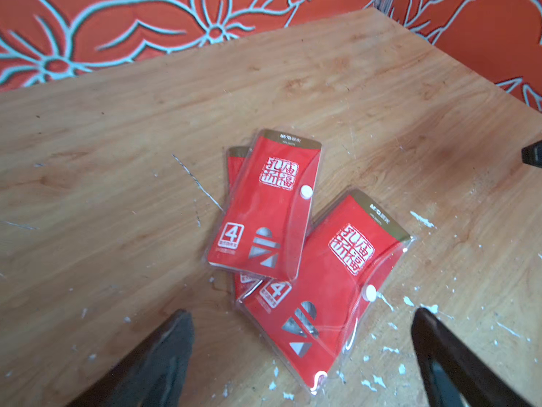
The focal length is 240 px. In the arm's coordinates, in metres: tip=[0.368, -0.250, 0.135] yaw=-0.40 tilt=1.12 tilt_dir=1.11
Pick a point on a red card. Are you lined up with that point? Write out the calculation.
Red card: pixel (308, 312)
Going straight down, the gripper lands at: (282, 348)
Error right in the picture ≈ 0.020 m
Error up in the picture ≈ 0.022 m
Picture right, in the arm's axes = (cos(yaw), sin(yaw)) = (cos(-0.40), sin(-0.40)) = (0.921, -0.389)
Picture up, in the arm's axes = (-sin(yaw), cos(yaw)) = (0.389, 0.921)
Move = error right * picture right + error up * picture up = 0.020 * (0.921, -0.389) + 0.022 * (0.389, 0.921) = (0.027, 0.012) m
New position = tip + move = (0.368, -0.250) + (0.027, 0.012) = (0.395, -0.238) m
Length of the move = sqrt(0.027^2 + 0.012^2) = 0.030 m
Lined up (within 0.02 m)? 0.030 >= 0.02, so no
